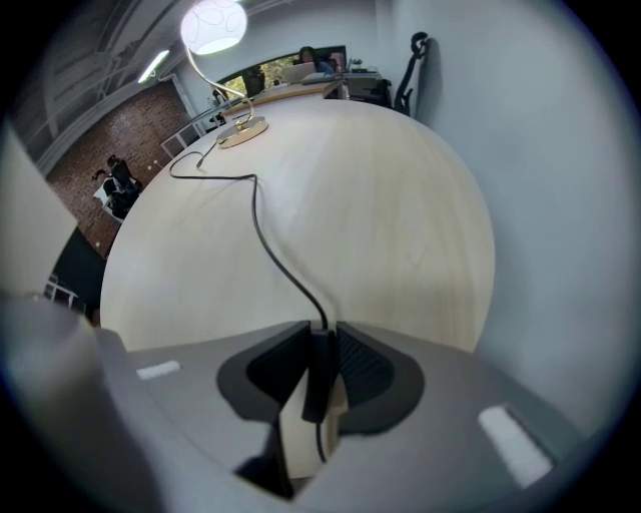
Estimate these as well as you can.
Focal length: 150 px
Can you see whether the spot at pixel (222, 148) or the spot at pixel (183, 260) is farther from the camera?
The spot at pixel (222, 148)
Can you see whether the spot at pixel (331, 229) or the spot at pixel (238, 142) is farther from the camera?
The spot at pixel (238, 142)
How far off is the spot at pixel (269, 223) from whoever took this picture, in m?
0.161 m
Measure how far the spot at pixel (238, 142) and the spot at pixel (269, 223) are from each other. Give it in m.
0.318 m
Along the viewing direction, how far away is the spot at pixel (336, 211), in m?
0.156 m
I want to know how far the spot at pixel (442, 216) is from the camera. Give it in m.
0.136 m
How far is the spot at pixel (442, 216) from the spot at pixel (222, 148), in m?
0.499 m
